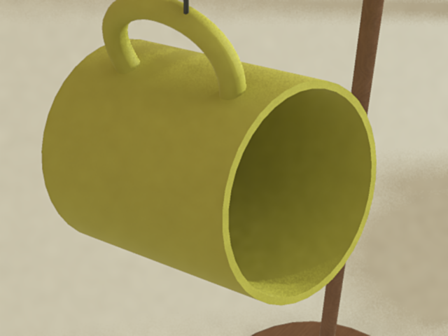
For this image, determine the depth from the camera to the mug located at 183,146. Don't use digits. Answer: Twenty inches.
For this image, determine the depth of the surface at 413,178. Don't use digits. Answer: Forty-two inches.
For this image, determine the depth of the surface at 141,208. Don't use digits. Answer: Twenty inches.
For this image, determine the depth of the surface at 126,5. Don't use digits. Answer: Twenty inches.
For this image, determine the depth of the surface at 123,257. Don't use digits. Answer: Forty inches.
